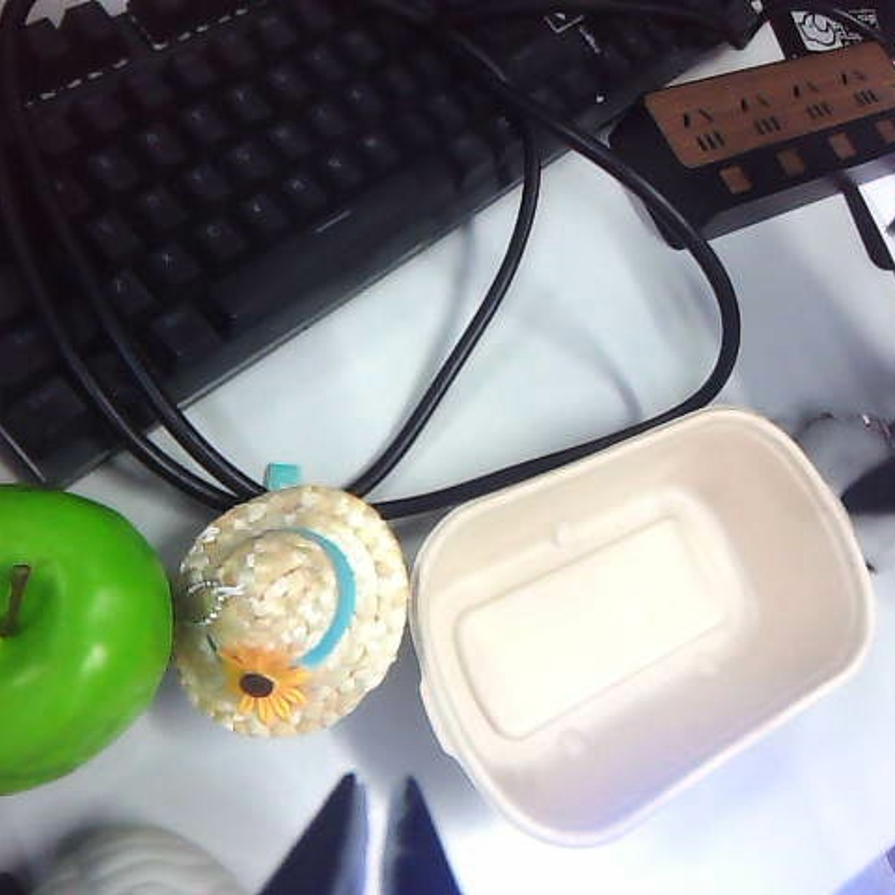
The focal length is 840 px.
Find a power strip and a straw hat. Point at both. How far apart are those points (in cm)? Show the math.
Power strip: at (784, 110), depth ≈ 44.3 cm
Straw hat: at (291, 606), depth ≈ 23.2 cm
Offset in the image plane ≈ 30.7 cm
Depth offset = 44.3 - 23.2 = 21.1 cm
Straight-line distance = sqrt(offset in the image plane^2 + depth offset^2) = sqrt(30.7^2 + 21.1^2) = 37.3 cm
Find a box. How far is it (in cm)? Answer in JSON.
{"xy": [595, 625], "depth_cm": 33.6}
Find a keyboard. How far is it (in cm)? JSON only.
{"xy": [220, 168], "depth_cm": 30.3}
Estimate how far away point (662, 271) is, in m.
0.417
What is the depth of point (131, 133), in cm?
29.3
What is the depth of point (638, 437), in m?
0.318
